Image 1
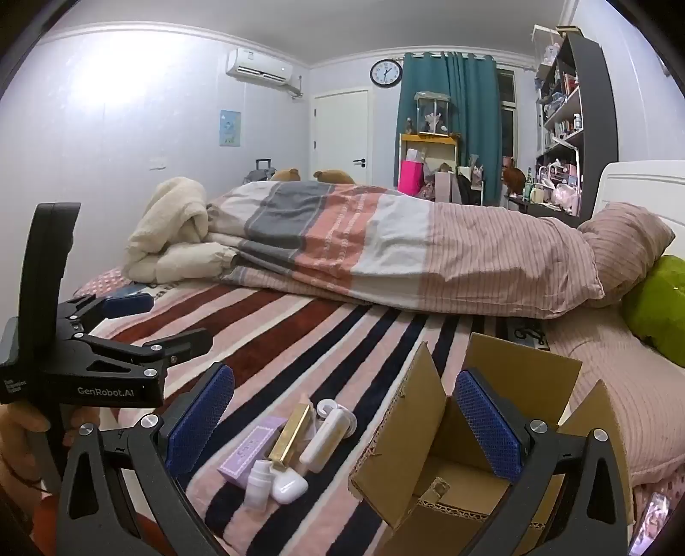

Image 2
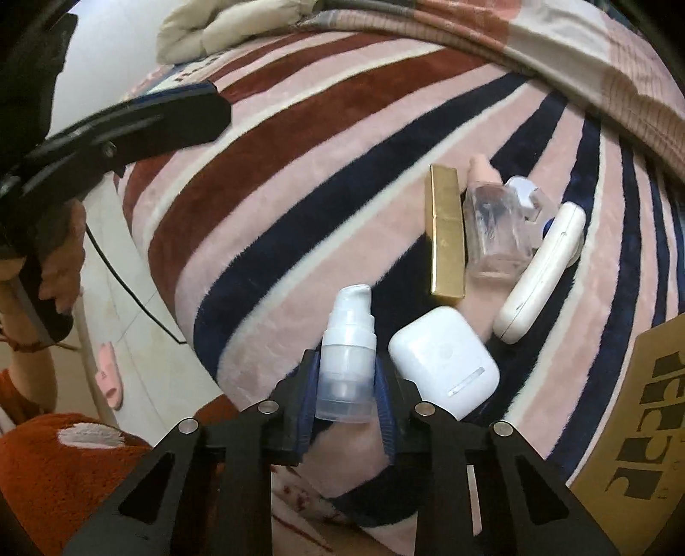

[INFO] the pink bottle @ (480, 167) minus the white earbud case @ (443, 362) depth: 3.6 centimeters
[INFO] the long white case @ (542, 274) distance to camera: 9.5 centimeters
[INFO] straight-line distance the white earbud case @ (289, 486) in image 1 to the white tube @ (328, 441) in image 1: 7.2 centimeters
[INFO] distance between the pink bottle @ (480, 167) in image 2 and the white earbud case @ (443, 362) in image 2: 12.4 centimeters
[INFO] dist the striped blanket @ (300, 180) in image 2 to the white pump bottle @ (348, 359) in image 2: 12.2 centimeters
